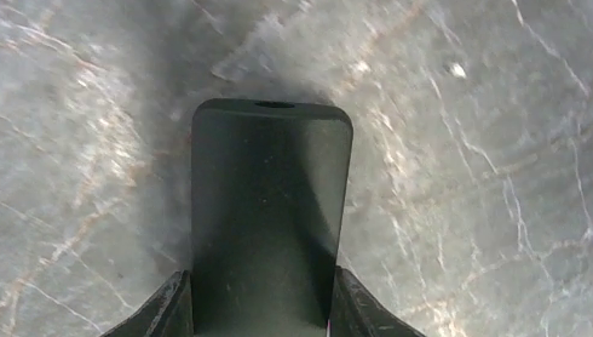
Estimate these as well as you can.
Q: depth of the spot at pixel (195, 35)
I need it in mm.
A: The camera sees the spot at pixel (195, 35) at a depth of 127 mm.
Q: Relative to the spot at pixel (18, 38), how far back does the spot at pixel (510, 250) sit in mm?
A: The offset in depth of the spot at pixel (510, 250) relative to the spot at pixel (18, 38) is 36 mm.
Q: Please compute the straight-line distance between the spot at pixel (399, 1) and the spot at pixel (522, 177). I need it in mm.
A: The Euclidean distance from the spot at pixel (399, 1) to the spot at pixel (522, 177) measures 61 mm.
Q: From the camera's point of view, is the spot at pixel (520, 203) or the spot at pixel (399, 1) farther away?
A: Measured from the camera, the farther of the spot at pixel (399, 1) and the spot at pixel (520, 203) is the spot at pixel (520, 203).
